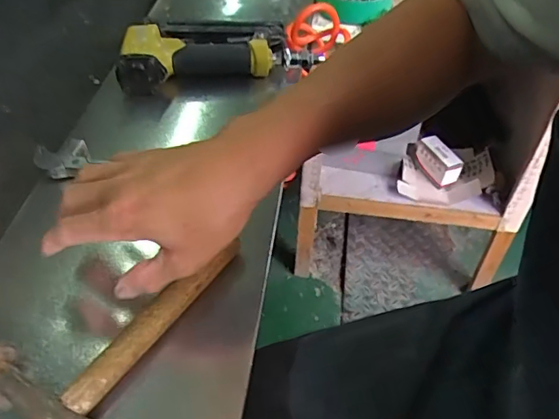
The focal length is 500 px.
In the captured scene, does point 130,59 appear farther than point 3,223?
Yes

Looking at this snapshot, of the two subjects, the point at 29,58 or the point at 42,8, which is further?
the point at 42,8

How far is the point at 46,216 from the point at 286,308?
2.619ft

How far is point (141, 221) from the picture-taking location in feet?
1.009

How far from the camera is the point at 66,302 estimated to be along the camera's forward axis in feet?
1.257

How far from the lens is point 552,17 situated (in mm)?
284

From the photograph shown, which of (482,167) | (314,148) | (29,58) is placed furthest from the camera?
(482,167)

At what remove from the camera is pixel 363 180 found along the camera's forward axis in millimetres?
1062

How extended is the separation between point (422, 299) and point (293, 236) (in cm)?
35.9

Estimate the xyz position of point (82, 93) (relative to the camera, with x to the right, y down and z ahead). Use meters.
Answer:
(-0.254, -0.150, 0.649)

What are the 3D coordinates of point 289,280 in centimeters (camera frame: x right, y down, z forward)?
(2.6, 17.3, 123.3)

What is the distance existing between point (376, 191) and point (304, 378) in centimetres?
73.8

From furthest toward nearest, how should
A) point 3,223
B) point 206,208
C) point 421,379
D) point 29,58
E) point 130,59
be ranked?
1. point 29,58
2. point 130,59
3. point 3,223
4. point 421,379
5. point 206,208

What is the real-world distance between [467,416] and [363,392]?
0.079m

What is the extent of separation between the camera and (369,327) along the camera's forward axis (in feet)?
1.439

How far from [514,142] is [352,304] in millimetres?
512

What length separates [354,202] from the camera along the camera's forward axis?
104.6cm

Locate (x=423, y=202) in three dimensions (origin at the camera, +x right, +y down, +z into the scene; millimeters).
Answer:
(296, -13, 1034)

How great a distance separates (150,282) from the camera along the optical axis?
341 mm

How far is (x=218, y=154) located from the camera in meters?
0.318

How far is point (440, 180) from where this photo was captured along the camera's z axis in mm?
1067

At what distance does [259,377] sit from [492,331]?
0.618 ft

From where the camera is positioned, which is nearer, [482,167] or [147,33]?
[147,33]
